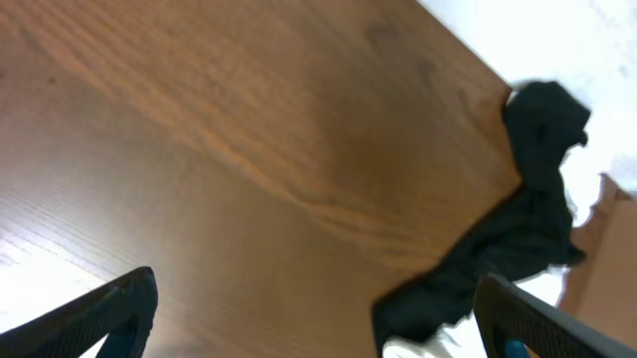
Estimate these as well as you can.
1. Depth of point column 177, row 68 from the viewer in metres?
0.36 m
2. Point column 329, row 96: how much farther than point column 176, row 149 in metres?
0.06 m
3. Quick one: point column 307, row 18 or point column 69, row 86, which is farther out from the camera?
Point column 307, row 18
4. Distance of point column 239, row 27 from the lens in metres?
0.38 m
